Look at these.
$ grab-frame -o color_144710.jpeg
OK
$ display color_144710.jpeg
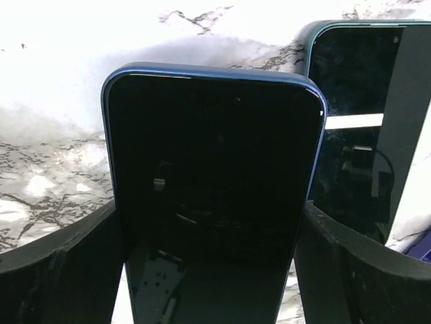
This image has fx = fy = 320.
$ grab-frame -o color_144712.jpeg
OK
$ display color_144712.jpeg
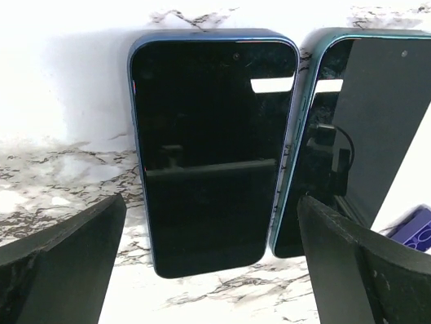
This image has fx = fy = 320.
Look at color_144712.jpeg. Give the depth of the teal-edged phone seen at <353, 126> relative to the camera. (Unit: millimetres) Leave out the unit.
161

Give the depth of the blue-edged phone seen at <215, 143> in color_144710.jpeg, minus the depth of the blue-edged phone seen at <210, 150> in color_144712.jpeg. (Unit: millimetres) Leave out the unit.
-42

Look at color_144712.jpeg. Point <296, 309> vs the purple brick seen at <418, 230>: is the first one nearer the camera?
No

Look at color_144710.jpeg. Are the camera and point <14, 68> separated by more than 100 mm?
Yes

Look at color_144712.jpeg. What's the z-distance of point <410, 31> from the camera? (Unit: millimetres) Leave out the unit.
145

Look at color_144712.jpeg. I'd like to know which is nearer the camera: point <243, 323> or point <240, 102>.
point <240, 102>

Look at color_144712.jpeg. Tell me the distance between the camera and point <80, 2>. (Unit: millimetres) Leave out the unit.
115

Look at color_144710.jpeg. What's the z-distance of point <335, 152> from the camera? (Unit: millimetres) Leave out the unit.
175

